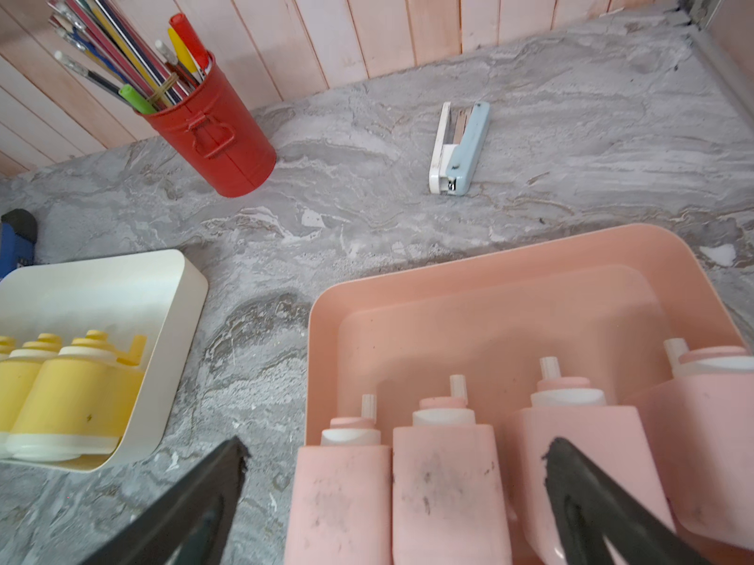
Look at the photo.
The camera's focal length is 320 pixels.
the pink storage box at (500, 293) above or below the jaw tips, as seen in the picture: above
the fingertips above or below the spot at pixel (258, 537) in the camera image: above
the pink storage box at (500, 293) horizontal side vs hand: right
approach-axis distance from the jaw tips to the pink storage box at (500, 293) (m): 0.17
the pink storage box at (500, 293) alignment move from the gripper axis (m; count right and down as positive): (0.08, 0.04)
